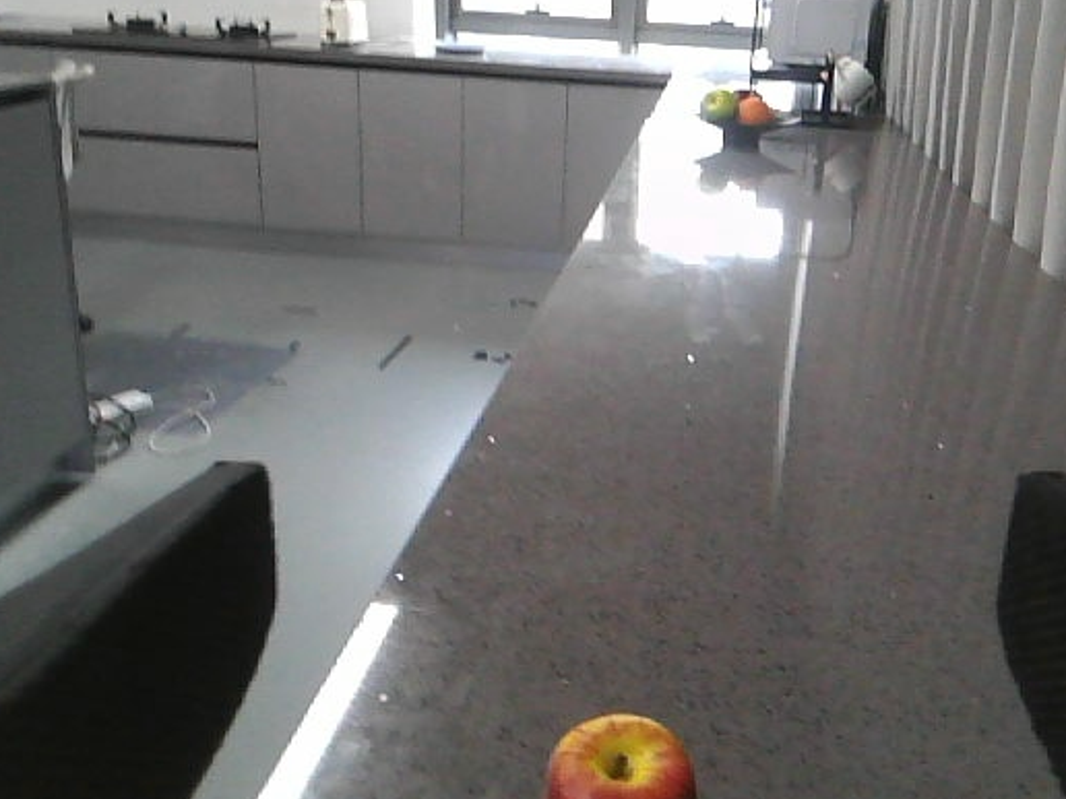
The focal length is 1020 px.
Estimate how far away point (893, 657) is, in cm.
61.1
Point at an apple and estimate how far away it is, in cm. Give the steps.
Location: (620, 762)
Edges: (550, 763), (691, 763)
Size in pixels = 691 - 550 = 141 px
Actual size ≈ 5.9 cm
Depth = focal length * actual size / size in pixels = 1020 * 5.9 / 141 = 42.7 cm
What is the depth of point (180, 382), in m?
2.938
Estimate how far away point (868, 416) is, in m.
0.940
